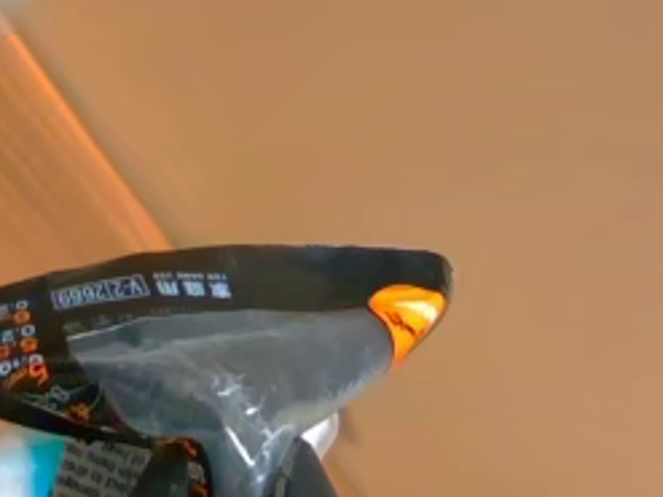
From the look of it, the point at (229, 151) is 26.8 inches from the camera.
From the look of it, the point at (543, 119) is 23.9 inches from the camera.
From the look of it, the point at (264, 55) is 24.6 inches from the camera.
